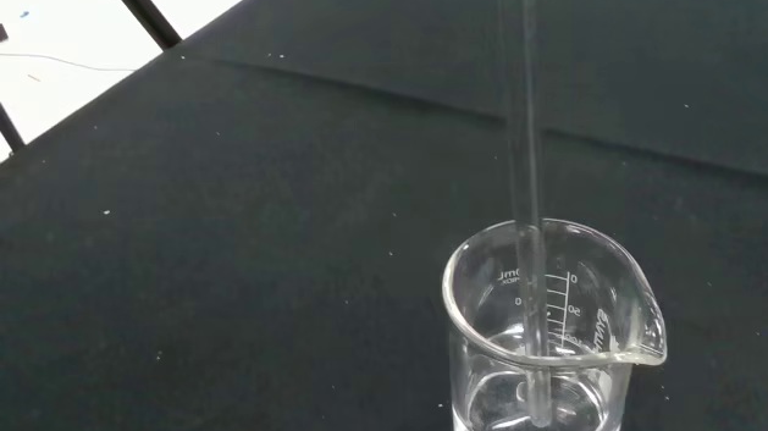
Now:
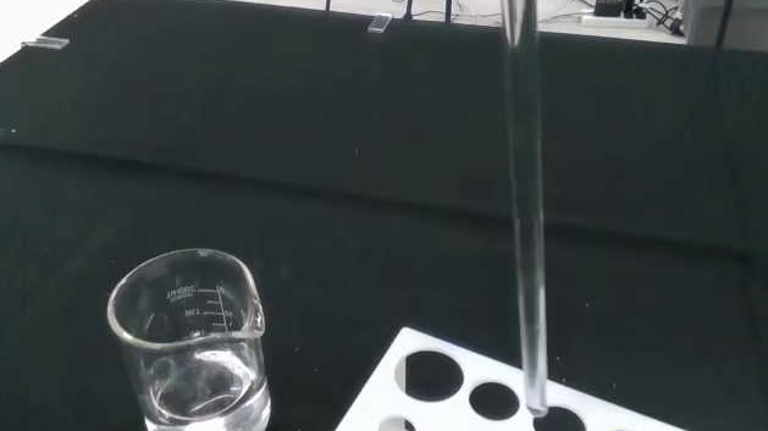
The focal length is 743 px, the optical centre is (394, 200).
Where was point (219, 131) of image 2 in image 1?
[507, 70]
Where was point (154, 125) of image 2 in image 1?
[432, 59]
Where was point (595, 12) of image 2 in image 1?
out of view
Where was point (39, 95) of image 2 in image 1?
[307, 20]
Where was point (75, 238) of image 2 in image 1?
[350, 183]
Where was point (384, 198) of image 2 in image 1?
[734, 170]
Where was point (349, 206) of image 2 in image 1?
[687, 177]
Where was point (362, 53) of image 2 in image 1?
out of view
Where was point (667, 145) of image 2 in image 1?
out of view
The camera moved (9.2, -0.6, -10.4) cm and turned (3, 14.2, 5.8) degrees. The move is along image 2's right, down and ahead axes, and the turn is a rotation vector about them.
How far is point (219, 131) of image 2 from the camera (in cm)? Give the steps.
Same point in image 1: (507, 70)
Lens distortion: small
Without the rotation = (507, 70) rotated by (-3, -14.2, -5.8) degrees = (310, 109)
Shift in x = 310 - 219 = 91 px
Pixels from centre = 310 - 394 = -84 px
Depth = (focal length * move right - pixels from centre * move ahead) / shift = (743 * 9.2 - (-84) * (-10.4)) / 91 = (6835.6 - 873.6) / 91 = 5962 / 91 = 65.5 cm
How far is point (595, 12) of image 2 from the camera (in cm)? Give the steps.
Same point in image 1: out of view, so can't triangulate
Depth by eye ≈ 264.0 cm
